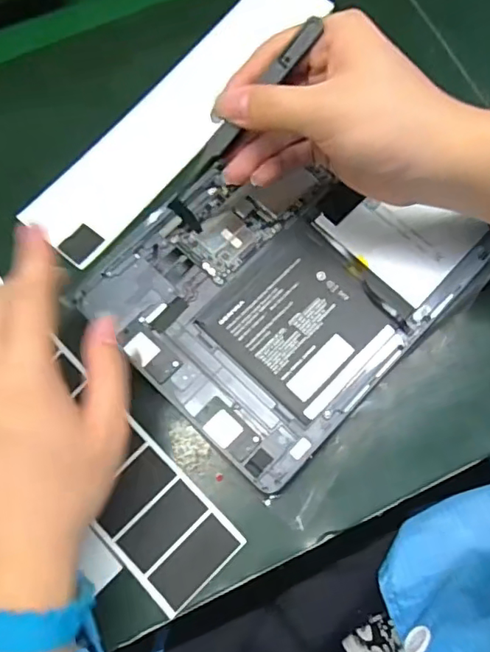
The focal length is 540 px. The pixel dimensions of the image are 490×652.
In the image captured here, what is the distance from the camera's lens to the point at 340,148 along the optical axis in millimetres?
265

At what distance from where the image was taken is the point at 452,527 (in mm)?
388

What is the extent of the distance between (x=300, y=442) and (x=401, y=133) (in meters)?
0.169

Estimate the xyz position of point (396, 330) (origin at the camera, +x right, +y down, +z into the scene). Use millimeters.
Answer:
(90, 3, 317)

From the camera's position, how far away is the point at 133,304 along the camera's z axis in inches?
12.93

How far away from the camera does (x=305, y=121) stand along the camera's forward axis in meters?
0.265

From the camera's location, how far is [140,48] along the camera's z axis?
40.9 cm

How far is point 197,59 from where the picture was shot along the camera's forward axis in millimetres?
395

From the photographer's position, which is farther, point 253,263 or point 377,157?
point 253,263

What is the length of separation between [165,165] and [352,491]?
24.6 cm

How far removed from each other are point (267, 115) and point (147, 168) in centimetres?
13.2

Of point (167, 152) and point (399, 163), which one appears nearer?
point (399, 163)

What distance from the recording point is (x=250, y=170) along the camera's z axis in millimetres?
296

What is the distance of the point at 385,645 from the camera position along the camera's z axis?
1.136 feet

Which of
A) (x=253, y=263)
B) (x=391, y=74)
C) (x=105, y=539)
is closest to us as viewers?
(x=391, y=74)

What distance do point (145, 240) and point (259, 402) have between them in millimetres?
123

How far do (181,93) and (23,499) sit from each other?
0.945 ft

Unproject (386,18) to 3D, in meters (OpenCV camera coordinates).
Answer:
(0.106, -0.229, 0.412)

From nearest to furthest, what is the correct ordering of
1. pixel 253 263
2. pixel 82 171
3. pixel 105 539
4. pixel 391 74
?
pixel 391 74 → pixel 105 539 → pixel 253 263 → pixel 82 171

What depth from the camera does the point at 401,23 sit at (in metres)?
0.409

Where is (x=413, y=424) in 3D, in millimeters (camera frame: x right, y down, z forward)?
(102, 60, 317)
